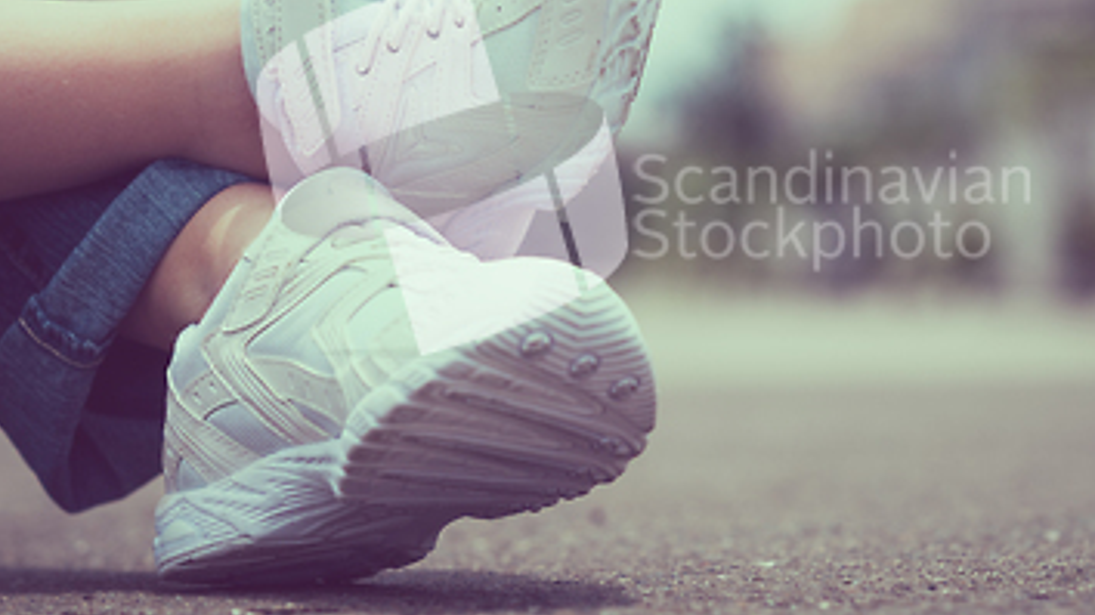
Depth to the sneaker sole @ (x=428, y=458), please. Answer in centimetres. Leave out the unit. 86.8
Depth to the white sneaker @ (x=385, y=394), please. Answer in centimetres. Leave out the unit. 84.4
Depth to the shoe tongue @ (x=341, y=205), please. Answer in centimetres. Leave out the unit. 93.5
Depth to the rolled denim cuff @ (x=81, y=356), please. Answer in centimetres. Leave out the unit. 99.1
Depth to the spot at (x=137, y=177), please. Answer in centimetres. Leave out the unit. 97.9
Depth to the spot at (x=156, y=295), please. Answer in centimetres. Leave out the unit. 97.7
